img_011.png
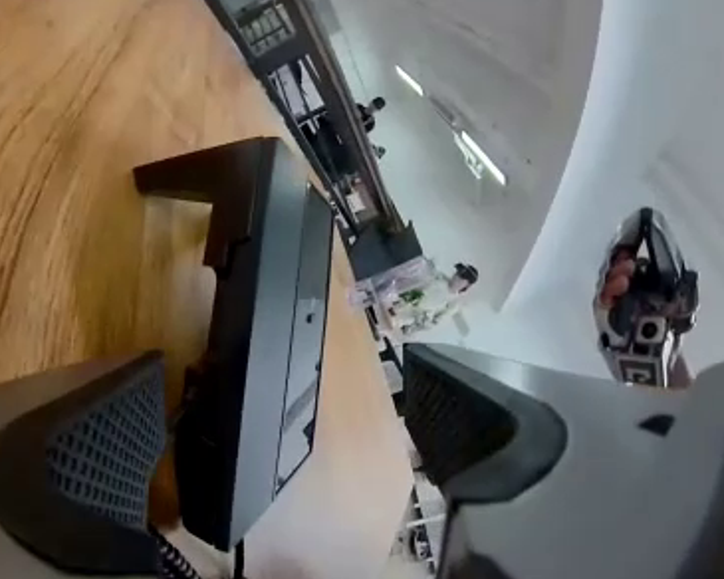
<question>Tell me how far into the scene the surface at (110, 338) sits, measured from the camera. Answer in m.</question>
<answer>~0.107 m</answer>
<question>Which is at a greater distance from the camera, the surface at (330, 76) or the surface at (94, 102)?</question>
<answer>the surface at (330, 76)</answer>
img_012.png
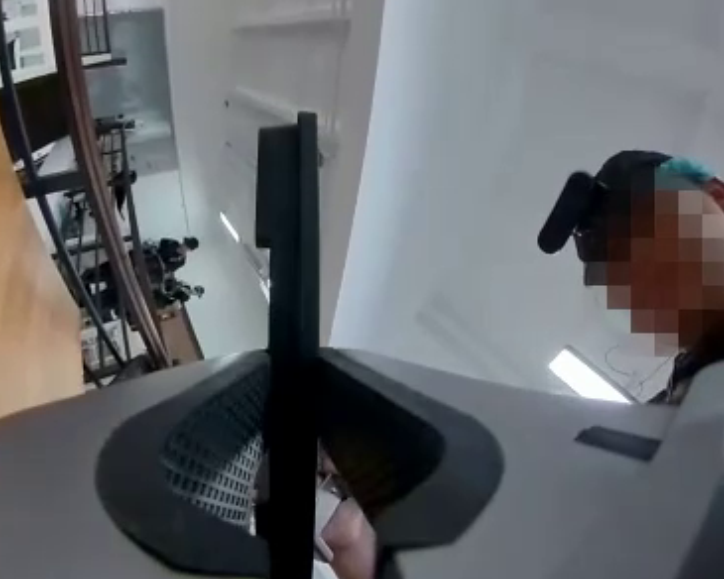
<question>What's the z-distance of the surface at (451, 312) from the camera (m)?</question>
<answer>~2.972 m</answer>
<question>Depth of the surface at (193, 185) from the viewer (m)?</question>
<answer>~5.660 m</answer>
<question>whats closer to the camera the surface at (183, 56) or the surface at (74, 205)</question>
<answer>the surface at (74, 205)</answer>
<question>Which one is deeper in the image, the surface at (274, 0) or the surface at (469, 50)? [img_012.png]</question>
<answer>the surface at (274, 0)</answer>
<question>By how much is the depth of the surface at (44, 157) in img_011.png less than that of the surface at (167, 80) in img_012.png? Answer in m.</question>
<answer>3.941 m</answer>
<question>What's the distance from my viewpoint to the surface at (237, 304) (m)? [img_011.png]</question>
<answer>~0.117 m</answer>
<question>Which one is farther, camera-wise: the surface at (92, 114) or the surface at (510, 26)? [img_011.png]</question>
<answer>the surface at (510, 26)</answer>
